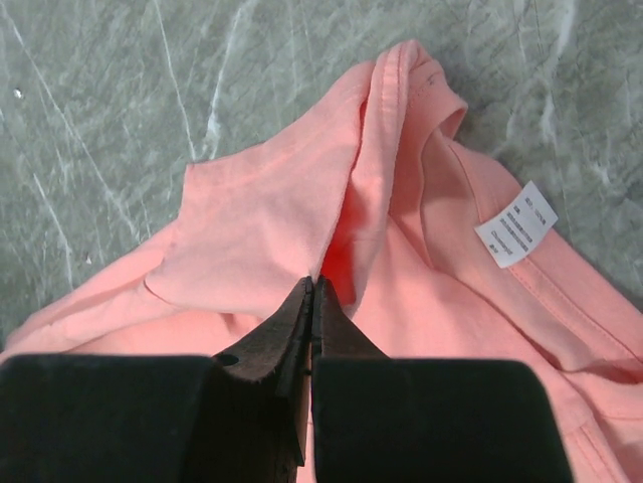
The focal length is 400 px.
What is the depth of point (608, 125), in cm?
17.0
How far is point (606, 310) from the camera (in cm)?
17.7
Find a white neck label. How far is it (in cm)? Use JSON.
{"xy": [514, 231], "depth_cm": 18.2}
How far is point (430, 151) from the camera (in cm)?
19.7
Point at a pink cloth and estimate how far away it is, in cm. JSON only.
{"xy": [365, 195], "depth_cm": 16.6}
